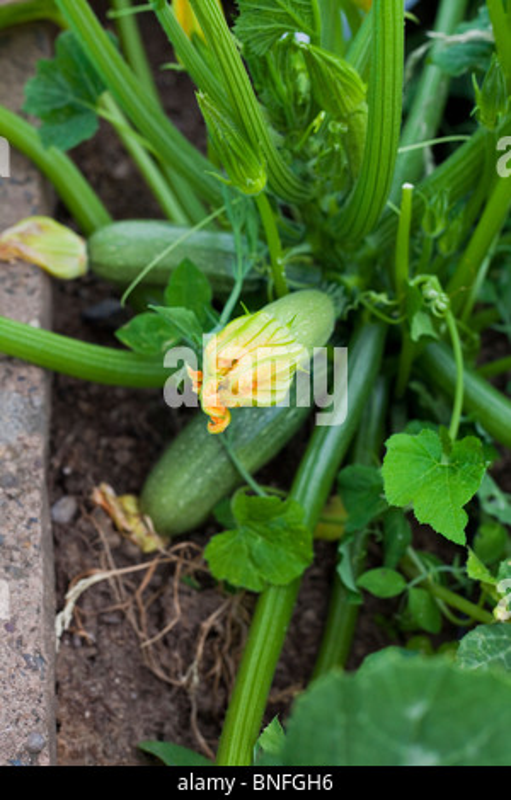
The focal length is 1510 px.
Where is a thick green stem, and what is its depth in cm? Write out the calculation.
Location: (285, 598)
Opposite edges: (223, 765), (373, 325)
Size in pixels = sqrt((373 - 223)^2 + (765 - 325)^2) = 465 px
Real size ≈ 28.5 cm
Distance from the camera = focal length * real size / size in pixels = 1510 * 28.5 / 465 = 92.5 cm
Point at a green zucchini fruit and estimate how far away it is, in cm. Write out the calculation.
Location: (247, 428)
Opposite edges: (160, 533), (327, 295)
Size in pixels = sqrt((327 - 160)^2 + (533 - 295)^2) = 291 px
Real size ≈ 19.0 cm
Distance from the camera = focal length * real size / size in pixels = 1510 * 19.0 / 291 = 98.6 cm
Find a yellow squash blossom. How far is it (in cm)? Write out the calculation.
Location: (261, 354)
Opposite edges: (203, 405), (327, 297)
Size in pixels = sqrt((327 - 203)^2 + (405 - 297)^2) = 164 px
Real size ≈ 9.2 cm
Distance from the camera = focal length * real size / size in pixels = 1510 * 9.2 / 164 = 84.7 cm
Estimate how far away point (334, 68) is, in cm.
85.8
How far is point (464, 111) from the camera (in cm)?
117.9
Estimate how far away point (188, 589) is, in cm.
99.8
